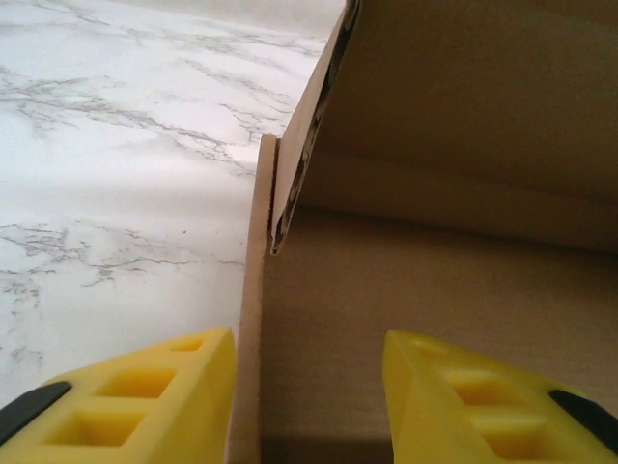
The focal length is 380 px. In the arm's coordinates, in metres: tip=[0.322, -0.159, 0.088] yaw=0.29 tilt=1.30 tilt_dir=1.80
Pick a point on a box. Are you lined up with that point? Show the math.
Box: at (436, 195)
Spot straight below the gripper: (269, 435)
Gap right in the image ≈ 0.073 m
Gap up in the image ≈ 0.110 m
Image right, in the arm's axes = (cos(yaw), sin(yaw)) = (cos(0.29), sin(0.29)) = (0.958, 0.286)
Image up, in the arm's axes = (-sin(yaw), cos(yaw)) = (-0.286, 0.958)
Move = gap right × image right + gap up × image up = 0.073 × (0.958, 0.286) + 0.110 × (-0.286, 0.958) = (0.038, 0.126) m
Target = tip + move = (0.322, -0.159) + (0.038, 0.126) = (0.360, -0.033) m
Distance to move = √(0.038² + 0.126²) = 0.132 m
Lined up (within 0.02 m)? 0.132 ≥ 0.02, so no
